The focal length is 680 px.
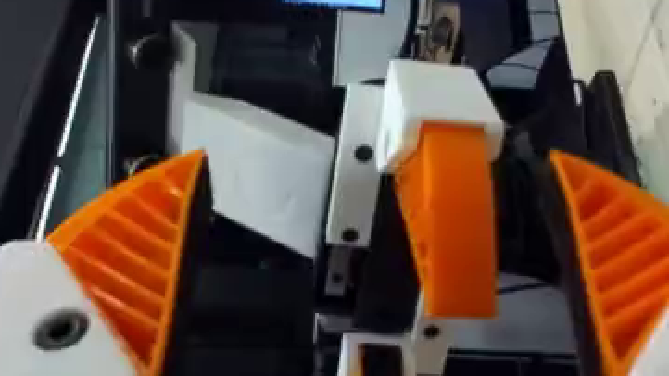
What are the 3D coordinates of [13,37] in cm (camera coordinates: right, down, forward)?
(-133.3, -62.9, 285.6)

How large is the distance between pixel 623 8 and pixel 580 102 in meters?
0.078

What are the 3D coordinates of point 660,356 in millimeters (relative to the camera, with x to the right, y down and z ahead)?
(50, 26, 103)

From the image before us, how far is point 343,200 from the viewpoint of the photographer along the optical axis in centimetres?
28.9

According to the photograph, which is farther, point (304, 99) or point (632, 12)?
point (632, 12)

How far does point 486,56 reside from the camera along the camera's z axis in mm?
1012

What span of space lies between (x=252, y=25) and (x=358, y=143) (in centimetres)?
361.6

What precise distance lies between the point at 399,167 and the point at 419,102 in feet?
0.099

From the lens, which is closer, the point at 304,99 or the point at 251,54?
the point at 304,99

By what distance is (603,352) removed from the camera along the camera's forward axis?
4.40 inches

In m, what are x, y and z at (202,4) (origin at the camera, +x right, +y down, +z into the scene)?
(-0.694, -0.975, 3.575)

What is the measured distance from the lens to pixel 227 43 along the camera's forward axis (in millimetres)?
3760

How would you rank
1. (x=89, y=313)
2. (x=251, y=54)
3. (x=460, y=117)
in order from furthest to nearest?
(x=251, y=54) > (x=460, y=117) > (x=89, y=313)

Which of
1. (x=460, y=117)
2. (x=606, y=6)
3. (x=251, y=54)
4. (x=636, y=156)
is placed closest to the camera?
(x=460, y=117)

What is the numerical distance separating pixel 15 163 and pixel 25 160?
7.6 centimetres

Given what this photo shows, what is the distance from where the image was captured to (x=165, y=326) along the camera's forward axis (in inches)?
4.90

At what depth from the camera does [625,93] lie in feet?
1.535

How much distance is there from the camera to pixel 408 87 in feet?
0.748

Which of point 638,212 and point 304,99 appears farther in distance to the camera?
point 304,99

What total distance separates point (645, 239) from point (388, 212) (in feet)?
0.541

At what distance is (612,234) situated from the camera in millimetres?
133

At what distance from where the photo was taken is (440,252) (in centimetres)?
19.8

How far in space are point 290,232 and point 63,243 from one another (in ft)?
0.598
